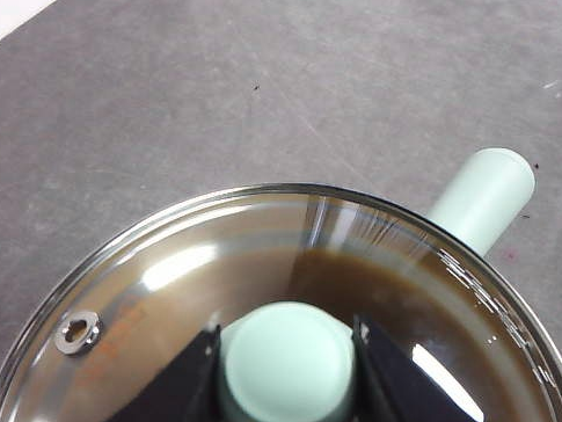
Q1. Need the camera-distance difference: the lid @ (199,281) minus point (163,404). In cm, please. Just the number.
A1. 8.8

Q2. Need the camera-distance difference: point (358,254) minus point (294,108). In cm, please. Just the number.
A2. -28.2

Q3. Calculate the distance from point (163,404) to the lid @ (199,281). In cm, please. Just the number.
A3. 8.9

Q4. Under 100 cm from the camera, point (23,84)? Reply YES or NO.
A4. YES.

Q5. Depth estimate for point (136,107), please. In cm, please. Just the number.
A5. 47.1

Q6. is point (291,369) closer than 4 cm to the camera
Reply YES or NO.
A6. NO.

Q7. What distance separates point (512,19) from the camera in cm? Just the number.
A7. 52.6

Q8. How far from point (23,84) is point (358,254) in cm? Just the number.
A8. 44.4

